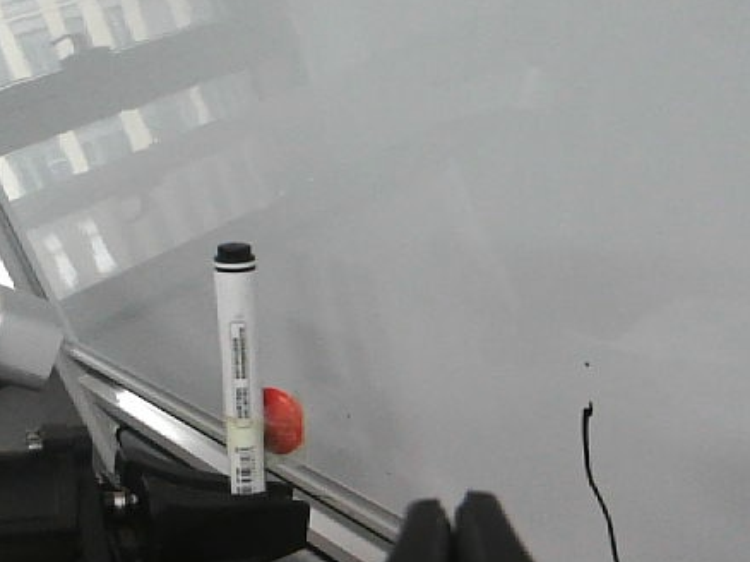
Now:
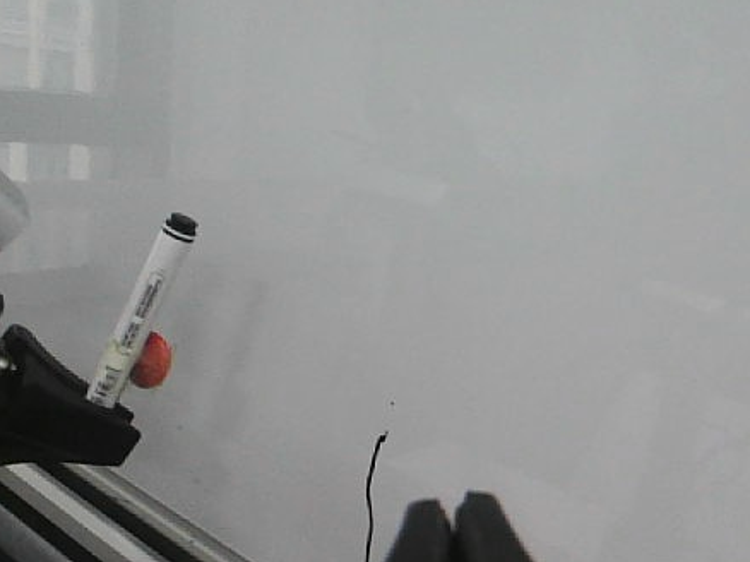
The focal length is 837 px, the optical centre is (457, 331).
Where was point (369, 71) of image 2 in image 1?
out of view
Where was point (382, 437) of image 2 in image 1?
[587, 411]
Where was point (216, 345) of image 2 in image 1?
[351, 323]
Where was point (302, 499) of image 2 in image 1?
[512, 493]
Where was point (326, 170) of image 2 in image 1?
[391, 57]
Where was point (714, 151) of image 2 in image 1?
out of view
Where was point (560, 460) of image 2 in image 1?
out of view
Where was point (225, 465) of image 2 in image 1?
[412, 458]
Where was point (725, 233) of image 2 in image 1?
out of view
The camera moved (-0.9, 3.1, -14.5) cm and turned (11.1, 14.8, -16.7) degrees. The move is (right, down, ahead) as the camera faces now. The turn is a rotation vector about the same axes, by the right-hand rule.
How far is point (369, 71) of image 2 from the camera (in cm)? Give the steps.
Match in image 1: out of view, so can't triangulate
Depth ≈ 40.0 cm
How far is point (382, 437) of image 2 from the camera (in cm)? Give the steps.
Match in image 1: (587, 411)
Lens distortion: small
Without the rotation = (587, 411) rotated by (-11.1, -14.8, 16.7) degrees = (319, 582)
Disparity in y = 582 − 437 = 145 px
Pixels from centre = 582 − 331 = 251 px
Depth = (focal length × move down − pixels from centre × move ahead) / disparity = (837 × 3.1 − 251 × (-14.5)) / 145 = (2594.7 − (-3639.5)) / 145 = 6234.2 / 145 = 43.0 cm
